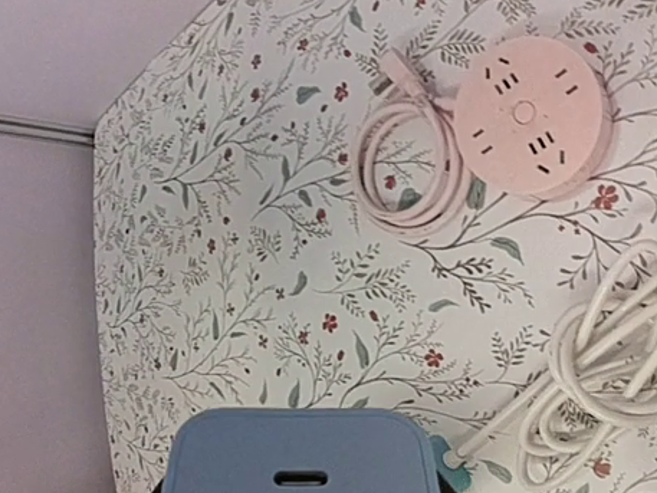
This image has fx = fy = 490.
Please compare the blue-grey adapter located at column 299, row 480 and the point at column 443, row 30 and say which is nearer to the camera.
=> blue-grey adapter located at column 299, row 480
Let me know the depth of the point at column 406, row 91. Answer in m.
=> 0.354
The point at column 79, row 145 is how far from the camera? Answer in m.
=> 0.883
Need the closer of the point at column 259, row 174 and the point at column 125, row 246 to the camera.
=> point at column 259, row 174
